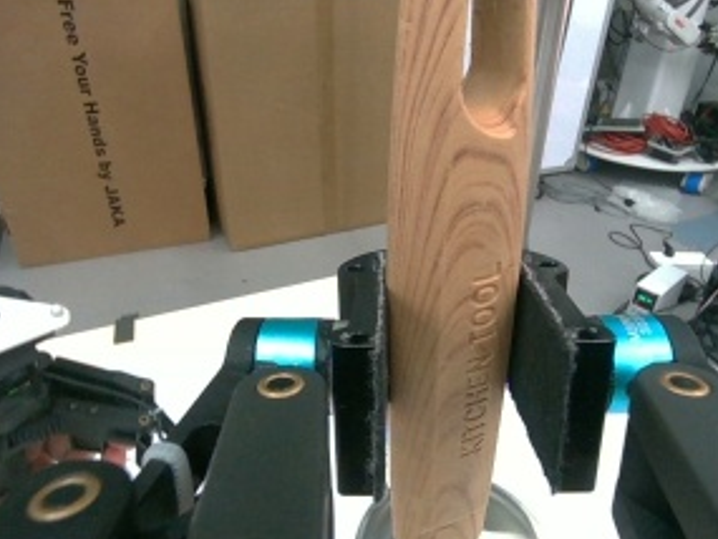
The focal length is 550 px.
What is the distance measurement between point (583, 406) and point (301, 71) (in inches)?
72.95

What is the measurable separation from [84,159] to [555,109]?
1.89 m

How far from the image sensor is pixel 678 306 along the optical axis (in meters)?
1.66

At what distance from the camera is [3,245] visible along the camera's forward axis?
6.502ft

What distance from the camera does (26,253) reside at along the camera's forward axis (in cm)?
182.2

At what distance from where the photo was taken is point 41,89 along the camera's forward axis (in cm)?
160.4

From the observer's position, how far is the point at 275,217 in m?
2.02

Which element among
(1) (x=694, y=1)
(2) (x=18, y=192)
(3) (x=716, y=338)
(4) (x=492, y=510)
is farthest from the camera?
(1) (x=694, y=1)

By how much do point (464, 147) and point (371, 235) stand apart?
2.07 meters

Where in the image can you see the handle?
(449,288)

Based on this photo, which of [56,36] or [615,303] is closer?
[56,36]

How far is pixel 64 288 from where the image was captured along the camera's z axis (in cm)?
179.4

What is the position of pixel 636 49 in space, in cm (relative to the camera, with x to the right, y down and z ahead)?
(145.1, -115.4, 278.4)

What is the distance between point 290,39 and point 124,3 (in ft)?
1.54

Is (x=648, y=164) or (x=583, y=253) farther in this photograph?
(x=648, y=164)

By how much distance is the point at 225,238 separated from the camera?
2073 millimetres

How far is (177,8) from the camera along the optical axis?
1630 millimetres

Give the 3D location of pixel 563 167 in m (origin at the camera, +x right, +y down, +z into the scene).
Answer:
(1.007, -0.503, 2.646)
